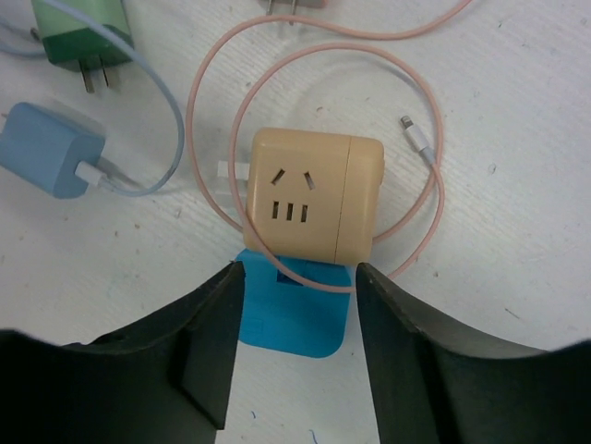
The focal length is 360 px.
Q1. So if the arm pushes the gripper 20 mm forward, do the fingertips end up past the blue cube @ 295,314 or not?
(A) Yes (B) No
A1. (A)

Q2. To put the blue cube @ 295,314 at the tan socket cube @ 312,196, which way in the frame must it move? Choose up or down.
(A) up (B) down
A2. (A)

